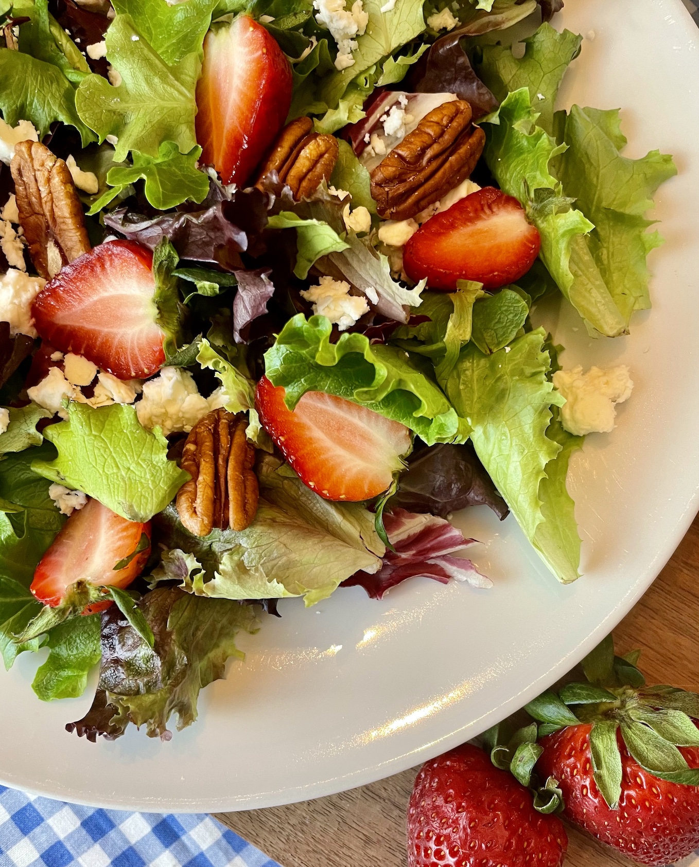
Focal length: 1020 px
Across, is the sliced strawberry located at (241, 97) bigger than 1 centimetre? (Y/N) Y
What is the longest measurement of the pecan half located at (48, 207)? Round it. 3 centimetres
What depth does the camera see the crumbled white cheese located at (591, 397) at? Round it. 22 centimetres
